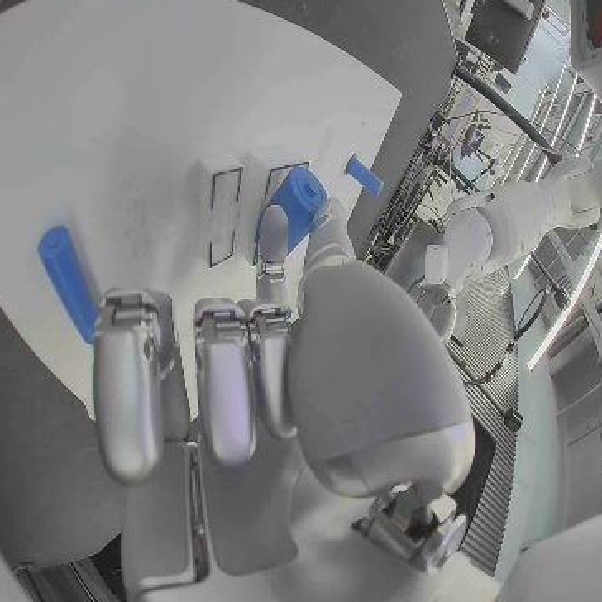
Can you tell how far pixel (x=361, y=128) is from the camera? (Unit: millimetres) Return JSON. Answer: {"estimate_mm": 199}
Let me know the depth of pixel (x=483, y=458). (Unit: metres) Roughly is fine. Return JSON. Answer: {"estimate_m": 1.04}
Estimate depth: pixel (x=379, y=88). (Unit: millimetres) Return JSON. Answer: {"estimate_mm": 178}
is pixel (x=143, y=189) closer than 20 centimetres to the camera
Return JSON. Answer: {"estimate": true}
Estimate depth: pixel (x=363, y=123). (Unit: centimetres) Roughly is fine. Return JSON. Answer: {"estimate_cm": 20}
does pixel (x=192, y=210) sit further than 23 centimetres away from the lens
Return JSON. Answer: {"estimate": false}
